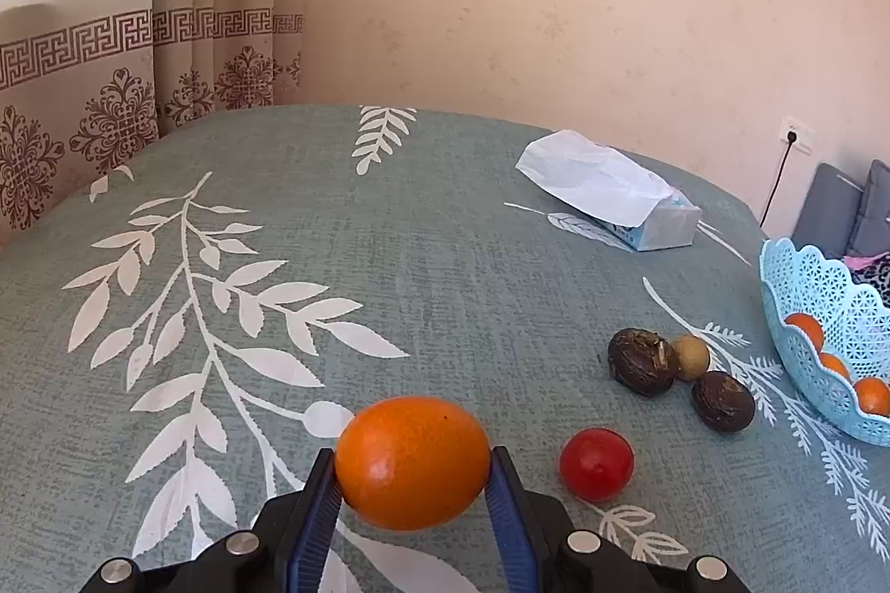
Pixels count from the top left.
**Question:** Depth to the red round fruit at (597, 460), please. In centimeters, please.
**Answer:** It's roughly 14.9 centimeters from the lens.

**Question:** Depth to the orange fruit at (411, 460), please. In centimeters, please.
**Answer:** It's roughly 10.0 centimeters from the lens.

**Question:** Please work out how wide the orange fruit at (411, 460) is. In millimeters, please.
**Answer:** 39 millimeters wide.

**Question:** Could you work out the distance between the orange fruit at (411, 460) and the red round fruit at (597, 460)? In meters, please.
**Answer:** Close to 0.086 meters.

